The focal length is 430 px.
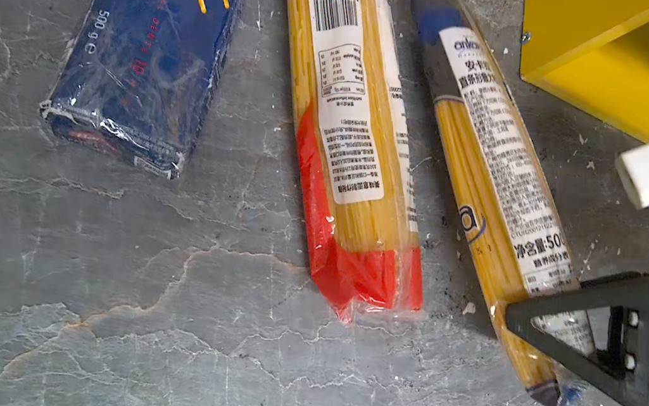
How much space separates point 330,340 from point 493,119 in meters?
0.17

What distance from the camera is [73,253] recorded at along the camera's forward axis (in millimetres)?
225

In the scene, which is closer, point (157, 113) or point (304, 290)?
point (157, 113)

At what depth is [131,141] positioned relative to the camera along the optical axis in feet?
0.70

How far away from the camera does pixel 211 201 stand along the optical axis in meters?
0.26

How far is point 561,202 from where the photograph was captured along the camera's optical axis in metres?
0.38

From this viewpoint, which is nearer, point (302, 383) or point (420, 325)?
point (302, 383)

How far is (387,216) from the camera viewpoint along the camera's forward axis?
25.7 cm

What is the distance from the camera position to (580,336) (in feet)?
0.83

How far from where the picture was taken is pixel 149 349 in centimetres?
23.2

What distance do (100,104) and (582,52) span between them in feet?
1.13

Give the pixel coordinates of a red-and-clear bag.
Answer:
(347, 121)

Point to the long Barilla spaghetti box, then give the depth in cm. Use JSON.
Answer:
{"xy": [164, 9], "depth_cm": 22.5}

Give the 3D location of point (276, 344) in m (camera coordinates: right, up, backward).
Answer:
(-0.030, -0.081, -0.260)

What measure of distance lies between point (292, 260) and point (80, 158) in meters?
0.13

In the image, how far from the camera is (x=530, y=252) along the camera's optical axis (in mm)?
264

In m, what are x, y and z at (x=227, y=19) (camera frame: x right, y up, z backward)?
(-0.056, 0.100, -0.249)

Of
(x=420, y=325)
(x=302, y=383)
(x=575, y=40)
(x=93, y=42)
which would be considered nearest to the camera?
(x=93, y=42)

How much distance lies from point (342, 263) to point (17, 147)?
18.5 centimetres
